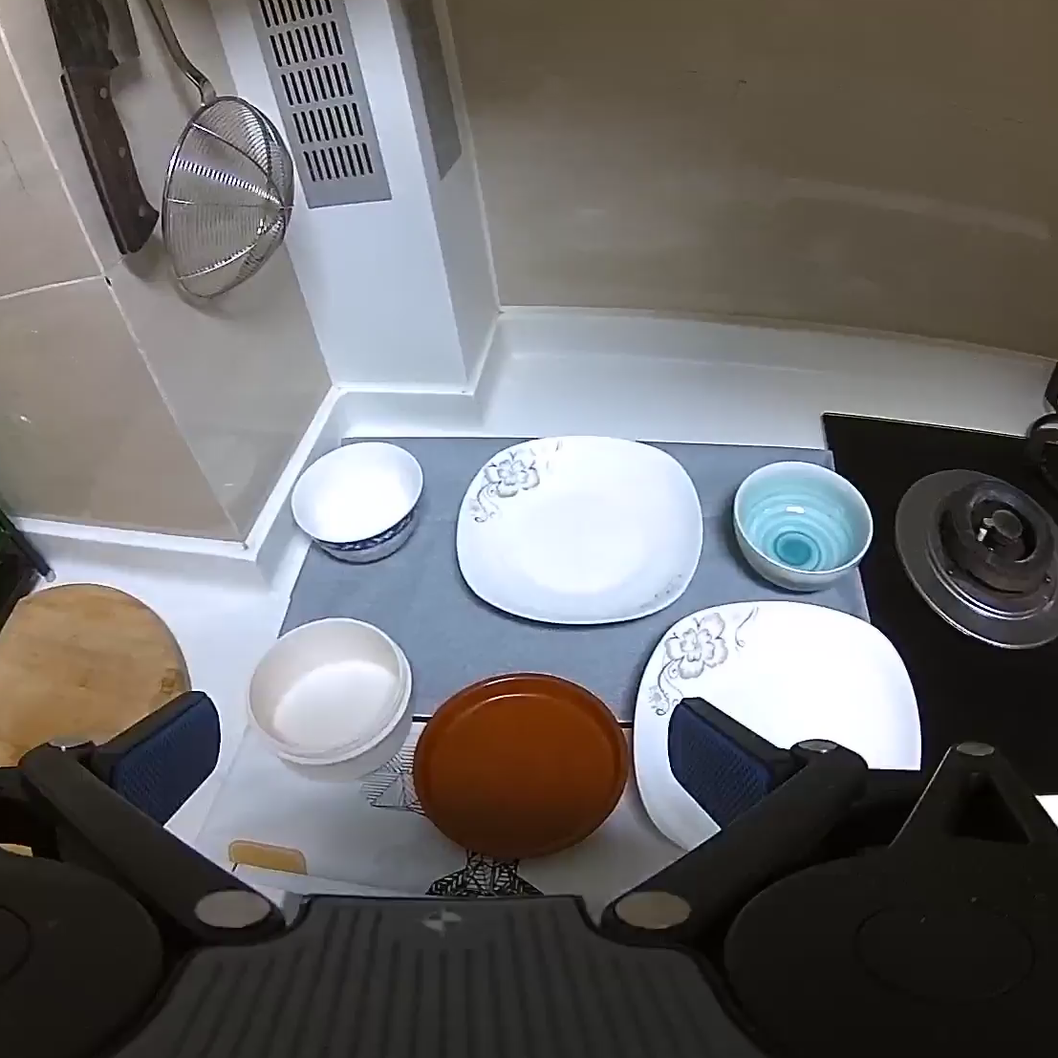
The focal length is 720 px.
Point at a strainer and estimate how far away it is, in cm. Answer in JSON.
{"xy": [226, 195], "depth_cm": 45.5}
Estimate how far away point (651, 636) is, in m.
0.538
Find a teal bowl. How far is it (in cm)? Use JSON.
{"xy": [801, 524], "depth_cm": 56.9}
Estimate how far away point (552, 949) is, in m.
0.057
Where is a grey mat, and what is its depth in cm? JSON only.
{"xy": [452, 630], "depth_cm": 58.1}
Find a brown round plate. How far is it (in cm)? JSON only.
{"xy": [522, 775], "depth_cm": 47.7}
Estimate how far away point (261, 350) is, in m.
0.604
